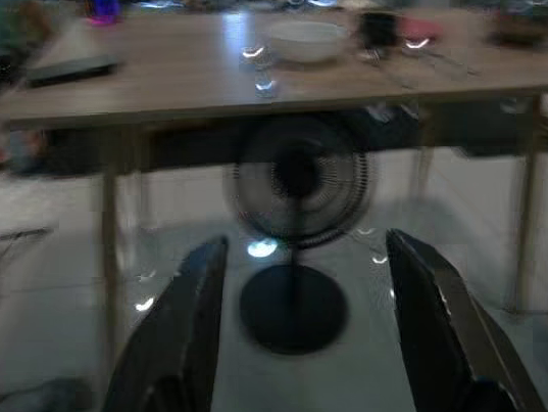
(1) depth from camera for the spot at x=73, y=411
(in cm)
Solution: Its depth is about 92.9 cm.
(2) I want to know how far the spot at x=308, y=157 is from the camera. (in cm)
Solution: About 93.7 cm from the camera.
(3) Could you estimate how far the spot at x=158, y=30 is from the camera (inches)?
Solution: 36.7 in or so.
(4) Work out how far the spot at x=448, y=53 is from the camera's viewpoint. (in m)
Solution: Close to 0.832 m.
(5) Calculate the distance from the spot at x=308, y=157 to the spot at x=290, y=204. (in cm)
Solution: About 11.3 cm apart.
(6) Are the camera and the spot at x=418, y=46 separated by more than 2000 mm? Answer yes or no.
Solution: No.
